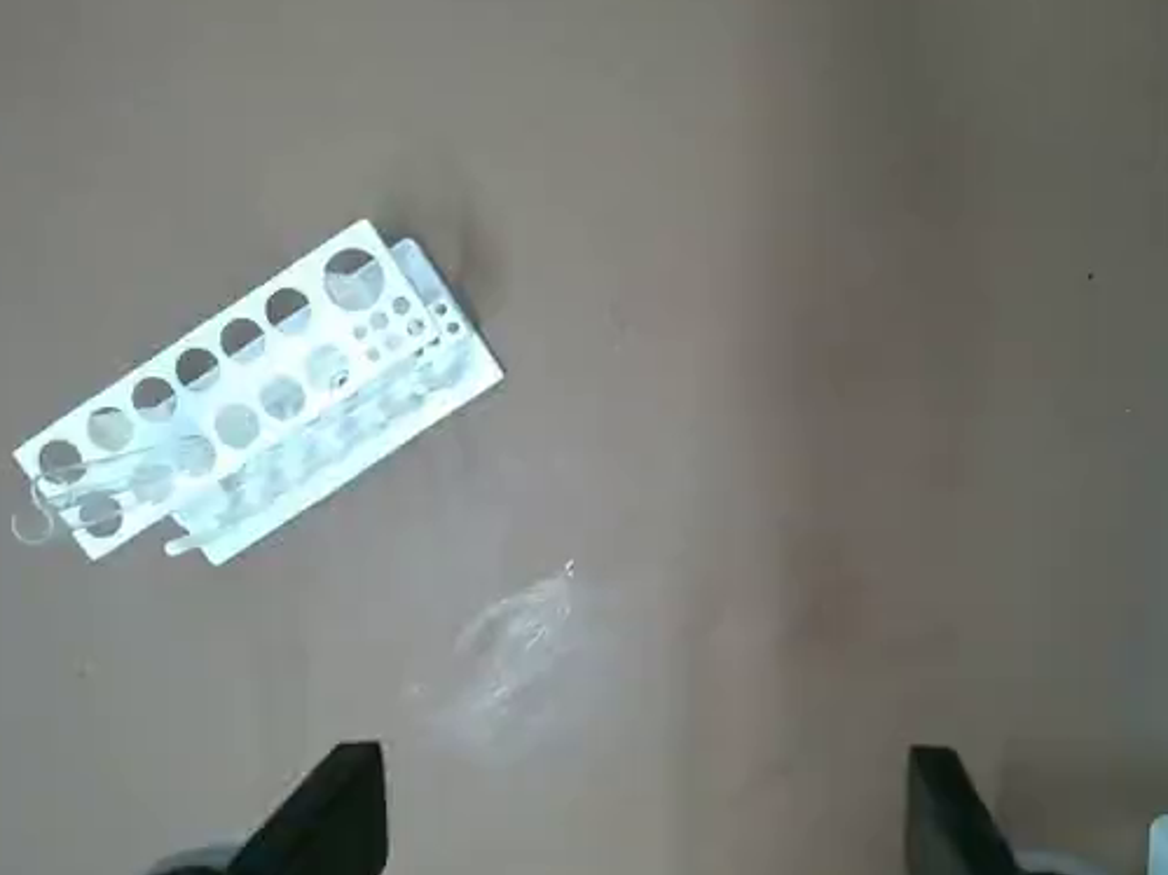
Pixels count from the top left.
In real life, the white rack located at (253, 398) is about 241 mm long.
